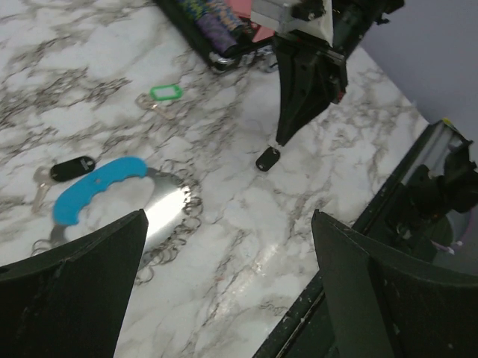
**Question:** A person stands across from the camera looking straight at it. To that person, is the green-tagged key located at [172, 91] on the left or right side of the black-tagged key located at [78, 167]?
(A) left
(B) right
**Answer:** (A) left

**Question:** If the green-tagged key located at [172, 91] drifted to the right in the image, would it gain clearance from the small silver key located at [42, 178]?
(A) yes
(B) no
**Answer:** (A) yes

**Question:** With pixel x growing to the right, is the small silver key located at [42, 178]'s x-coordinate larger or smaller than the gripper's in the camera image?
(A) smaller
(B) larger
**Answer:** (A) smaller

**Question:** Suppose the picture is rotated 360 degrees. Which side of the gripper would the black-tagged key located at [78, 167] then be on, right or left?
(A) left
(B) right
**Answer:** (A) left

